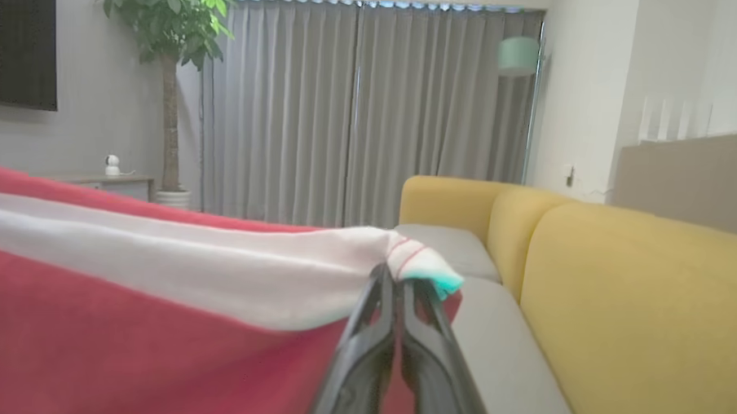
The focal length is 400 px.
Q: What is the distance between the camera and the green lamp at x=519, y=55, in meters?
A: approx. 2.875 meters
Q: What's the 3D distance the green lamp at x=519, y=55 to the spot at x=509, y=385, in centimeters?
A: approx. 271.6 centimeters
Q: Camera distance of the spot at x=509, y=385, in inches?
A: approx. 27.6 inches
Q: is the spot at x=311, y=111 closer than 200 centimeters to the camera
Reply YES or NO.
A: NO
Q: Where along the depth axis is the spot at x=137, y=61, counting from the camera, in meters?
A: approx. 3.175 meters
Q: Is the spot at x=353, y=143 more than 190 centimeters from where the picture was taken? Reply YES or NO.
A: YES
